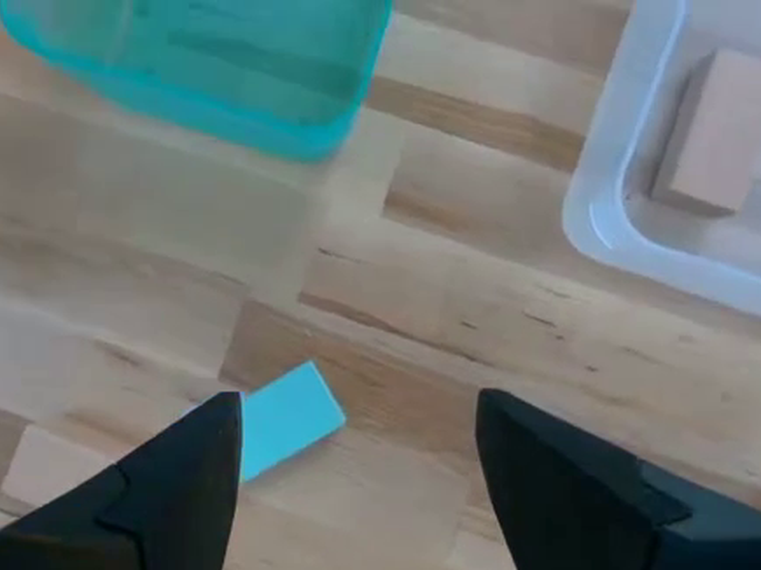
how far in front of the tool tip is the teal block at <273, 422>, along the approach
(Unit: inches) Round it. 4
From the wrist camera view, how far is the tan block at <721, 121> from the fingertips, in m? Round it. 0.22
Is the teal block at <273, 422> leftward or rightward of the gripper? left
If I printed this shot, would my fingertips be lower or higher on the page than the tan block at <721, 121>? lower
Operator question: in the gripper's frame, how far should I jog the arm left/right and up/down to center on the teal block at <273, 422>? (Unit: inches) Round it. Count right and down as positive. (-1, 3)
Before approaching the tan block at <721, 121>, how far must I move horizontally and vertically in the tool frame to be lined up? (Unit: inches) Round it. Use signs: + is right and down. (6, -2)
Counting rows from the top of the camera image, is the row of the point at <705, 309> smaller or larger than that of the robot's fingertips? smaller
